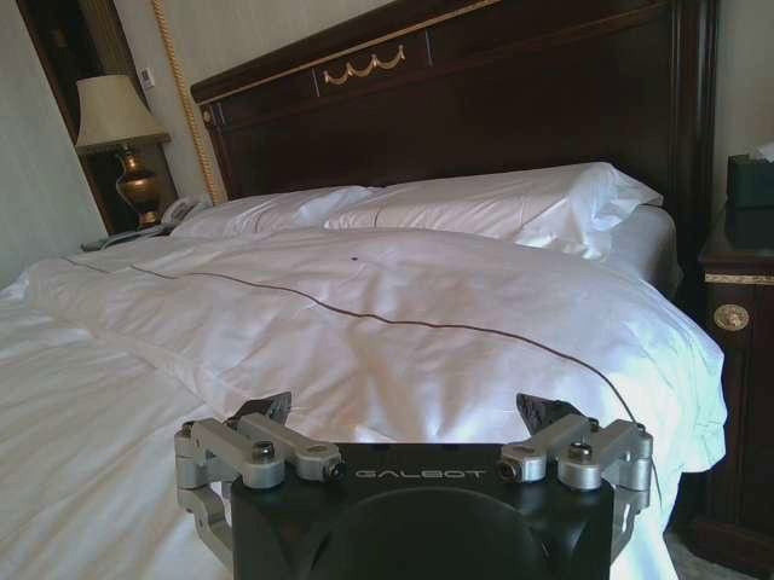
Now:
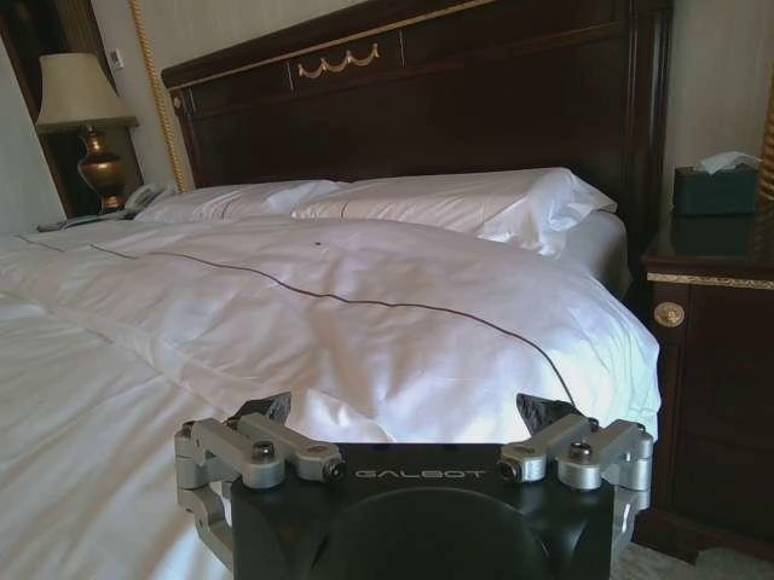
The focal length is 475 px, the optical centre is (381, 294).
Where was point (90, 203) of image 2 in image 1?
[128, 219]
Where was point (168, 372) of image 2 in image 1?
[212, 401]
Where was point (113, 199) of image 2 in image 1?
[150, 215]
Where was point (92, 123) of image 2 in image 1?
[127, 142]
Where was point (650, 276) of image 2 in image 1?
[708, 277]
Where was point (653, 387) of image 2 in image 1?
[718, 398]
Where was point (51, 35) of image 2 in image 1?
[87, 58]
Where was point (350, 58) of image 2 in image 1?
[375, 62]
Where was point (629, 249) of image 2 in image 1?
[678, 244]
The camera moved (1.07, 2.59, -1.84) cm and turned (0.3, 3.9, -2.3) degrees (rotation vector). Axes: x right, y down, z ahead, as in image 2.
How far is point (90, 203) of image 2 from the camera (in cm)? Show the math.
Match in image 1: (128, 219)
Lens distortion: small
Corrected for the turn = (128, 219) rotated by (-0.3, -3.9, 2.3) degrees = (88, 207)
Shift in y = 207 - 203 = 4 px, too small to triangulate
Depth by eye ≈ 335.1 cm
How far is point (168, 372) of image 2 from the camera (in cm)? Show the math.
Match in image 1: (212, 401)
Lens distortion: small
Corrected for the turn = (212, 401) rotated by (-0.3, -3.9, 2.3) degrees = (170, 399)
Shift in y = 399 - 372 = 27 px
Pixels from centre = 399 - 294 = 105 px
Depth = (focal length × move down - pixels from centre × move ahead) / shift = (475 × 2.59 - 105 × (-1.84)) / 27 = (1230.25 - (-193.2)) / 27 = 1423.45 / 27 = 52.7 cm
